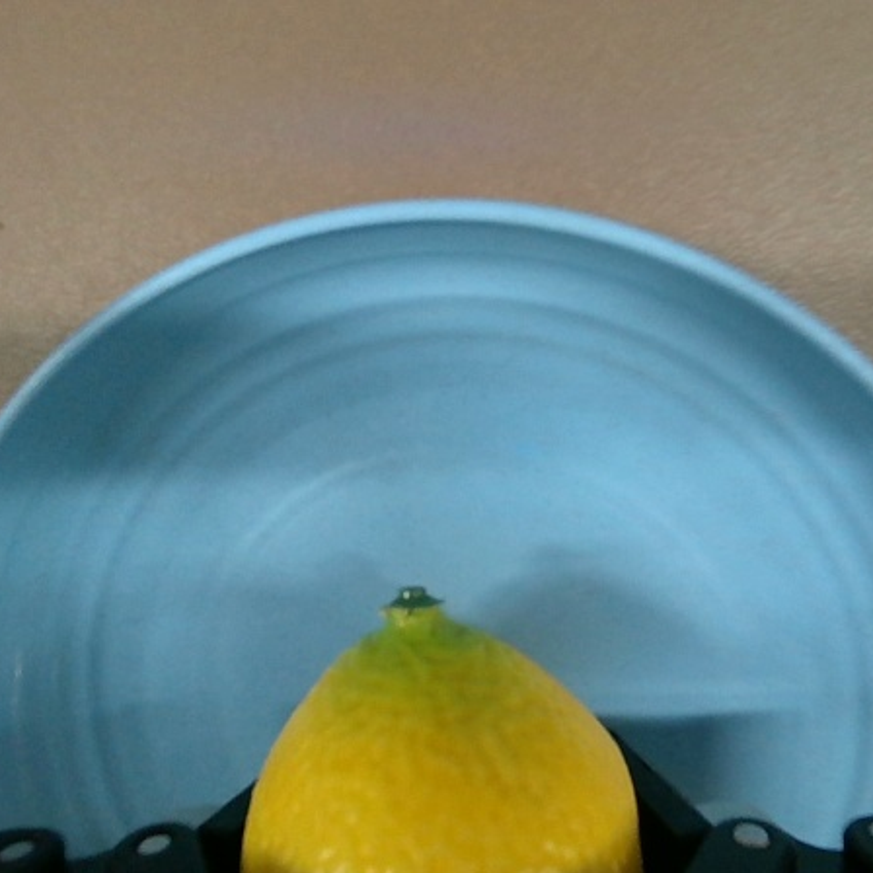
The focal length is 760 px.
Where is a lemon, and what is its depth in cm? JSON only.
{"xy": [441, 794], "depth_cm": 9.3}
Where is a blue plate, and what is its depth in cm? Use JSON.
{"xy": [548, 417], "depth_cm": 13.8}
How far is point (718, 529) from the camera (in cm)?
14.0
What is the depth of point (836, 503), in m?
0.13
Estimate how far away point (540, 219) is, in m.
0.11
